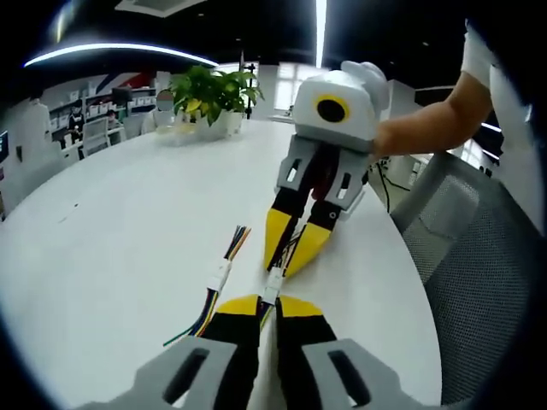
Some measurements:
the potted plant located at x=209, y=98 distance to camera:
52.6 centimetres.
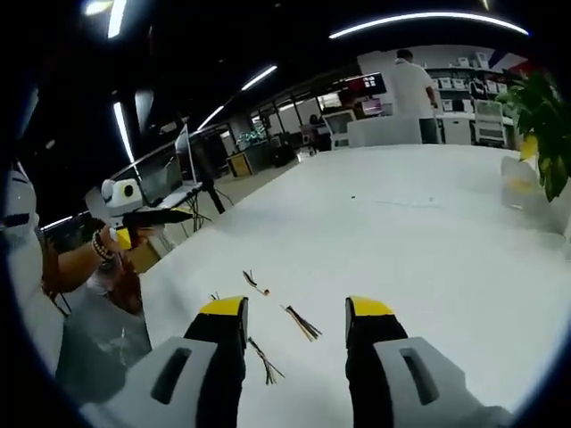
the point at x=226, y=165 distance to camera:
561.6 centimetres.
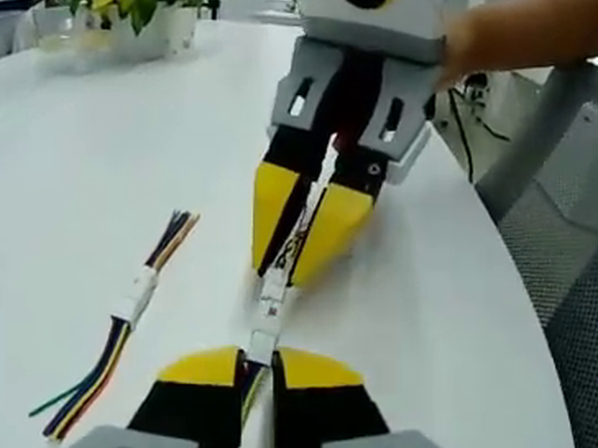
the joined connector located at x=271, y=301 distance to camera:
14.8 centimetres.
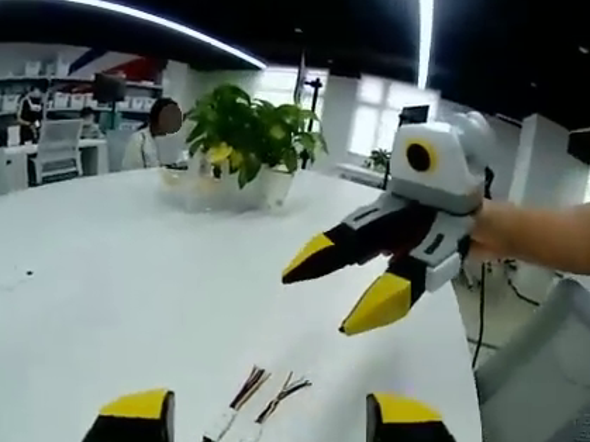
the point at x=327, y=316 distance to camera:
37.7 centimetres.
